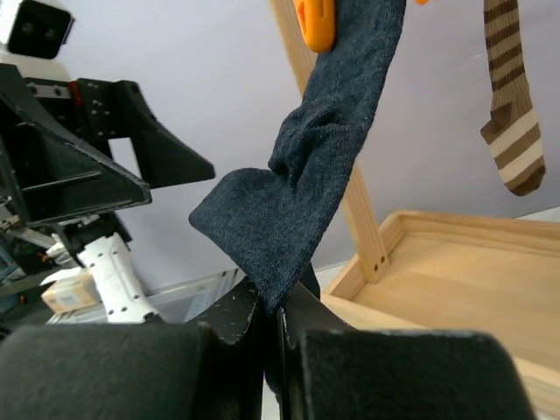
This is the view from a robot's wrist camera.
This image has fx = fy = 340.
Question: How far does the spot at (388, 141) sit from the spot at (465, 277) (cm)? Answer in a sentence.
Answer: Going straight from the spot at (465, 277) to the spot at (388, 141) covers 25.0 centimeters.

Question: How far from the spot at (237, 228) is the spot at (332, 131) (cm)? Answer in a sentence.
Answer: The direct distance between the spot at (332, 131) and the spot at (237, 228) works out to 4.6 centimeters.

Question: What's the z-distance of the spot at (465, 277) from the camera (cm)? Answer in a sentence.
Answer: The spot at (465, 277) sits 47.7 centimeters from the camera.

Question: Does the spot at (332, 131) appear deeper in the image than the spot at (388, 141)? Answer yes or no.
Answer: No.

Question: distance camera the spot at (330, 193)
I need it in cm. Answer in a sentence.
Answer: The spot at (330, 193) appears at a camera distance of 9.9 centimeters.

